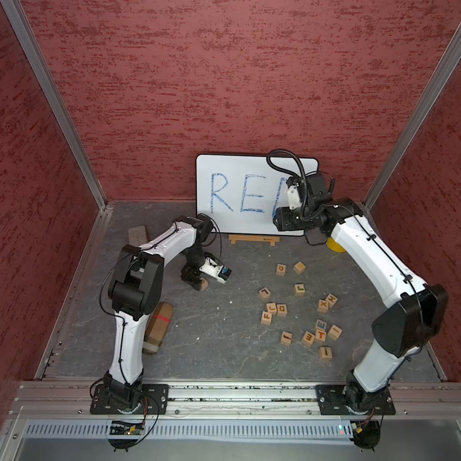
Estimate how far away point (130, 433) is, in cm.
72.7
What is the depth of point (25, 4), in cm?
72.5
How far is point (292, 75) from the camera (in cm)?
84.8
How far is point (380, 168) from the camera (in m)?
1.132
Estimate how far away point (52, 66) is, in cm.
83.9
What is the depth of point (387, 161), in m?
1.079
